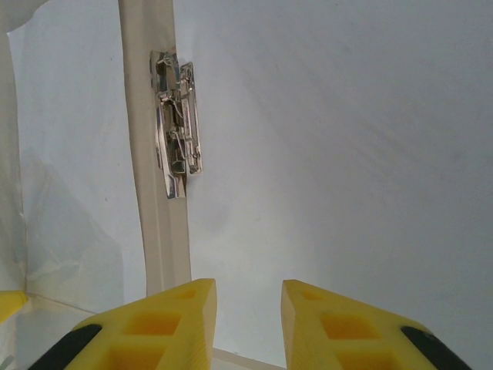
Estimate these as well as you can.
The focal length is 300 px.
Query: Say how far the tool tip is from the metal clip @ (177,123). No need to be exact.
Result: 5 in.
